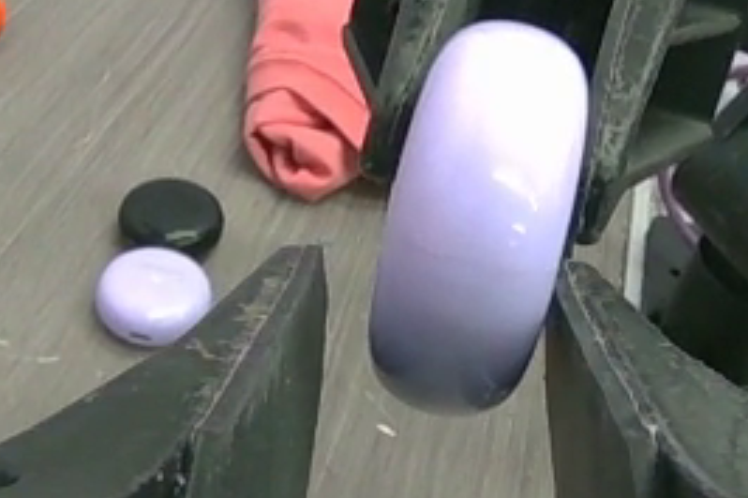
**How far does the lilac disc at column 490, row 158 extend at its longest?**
47 mm.

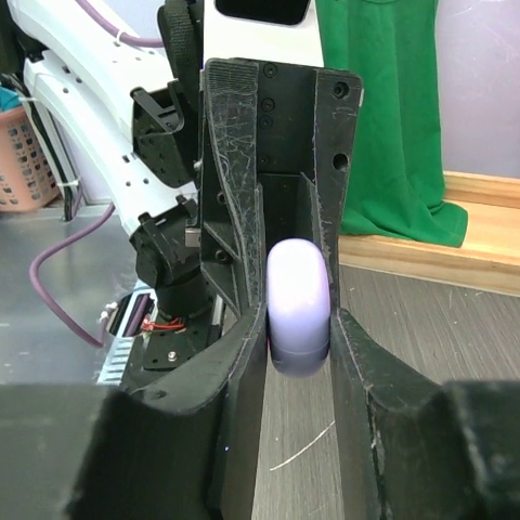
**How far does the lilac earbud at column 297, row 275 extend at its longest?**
46 mm.

